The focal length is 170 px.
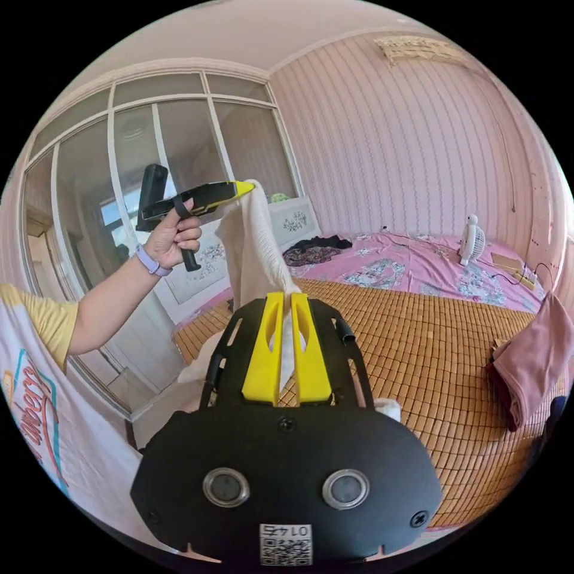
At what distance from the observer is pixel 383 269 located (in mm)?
882

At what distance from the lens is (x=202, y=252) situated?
108.7cm

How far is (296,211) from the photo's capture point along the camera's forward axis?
65.02 inches

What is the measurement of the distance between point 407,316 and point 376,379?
296 mm

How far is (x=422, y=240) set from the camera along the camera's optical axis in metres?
1.06

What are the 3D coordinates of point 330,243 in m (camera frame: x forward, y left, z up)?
(1.419, -0.372, 0.437)

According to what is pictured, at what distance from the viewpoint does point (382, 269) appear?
2.896 ft

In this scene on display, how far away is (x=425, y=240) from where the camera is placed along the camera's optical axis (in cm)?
105.8

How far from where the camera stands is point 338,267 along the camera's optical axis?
106.2 cm

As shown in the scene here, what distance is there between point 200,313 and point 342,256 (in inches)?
42.75

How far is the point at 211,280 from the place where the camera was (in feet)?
3.76

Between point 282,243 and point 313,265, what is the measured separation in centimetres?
50.5

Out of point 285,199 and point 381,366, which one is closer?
point 381,366

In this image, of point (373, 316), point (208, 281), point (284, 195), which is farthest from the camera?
point (284, 195)

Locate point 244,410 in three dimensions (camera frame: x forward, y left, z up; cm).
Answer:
(4.7, 1.5, -4.0)

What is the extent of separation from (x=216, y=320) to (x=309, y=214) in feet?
4.94

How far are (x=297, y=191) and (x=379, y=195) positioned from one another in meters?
0.91

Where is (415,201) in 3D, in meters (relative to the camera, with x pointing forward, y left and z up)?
(1.097, -1.132, 0.808)

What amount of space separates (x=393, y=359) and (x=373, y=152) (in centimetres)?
166.6

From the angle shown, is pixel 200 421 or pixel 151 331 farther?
pixel 151 331

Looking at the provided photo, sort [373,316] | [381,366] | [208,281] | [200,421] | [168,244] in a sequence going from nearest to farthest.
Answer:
[200,421]
[168,244]
[381,366]
[373,316]
[208,281]

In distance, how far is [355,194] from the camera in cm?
143.6

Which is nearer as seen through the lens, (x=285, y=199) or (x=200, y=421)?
(x=200, y=421)
